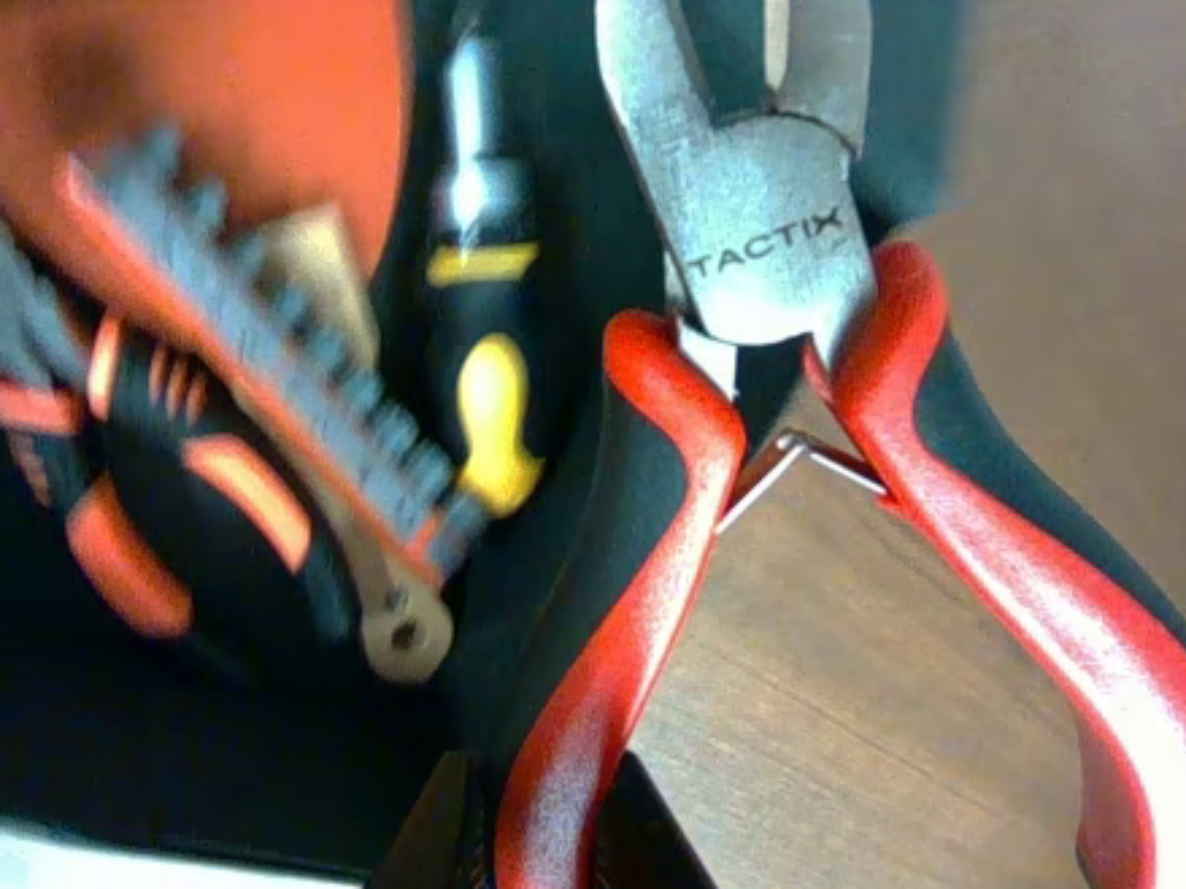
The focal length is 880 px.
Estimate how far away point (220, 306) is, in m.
0.17
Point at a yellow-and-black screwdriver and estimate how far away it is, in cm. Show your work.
Pixel: (501, 395)
Edges: (443, 84), (522, 501)
Span in pixels = sqrt((522 - 443)^2 + (501 - 84)^2) = 424 px
Real span ≈ 10.1 cm
Distance = focal length * real span / span in pixels = 880 * 10.1 / 424 = 21.0 cm
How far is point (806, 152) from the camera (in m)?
0.07
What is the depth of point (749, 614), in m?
0.33
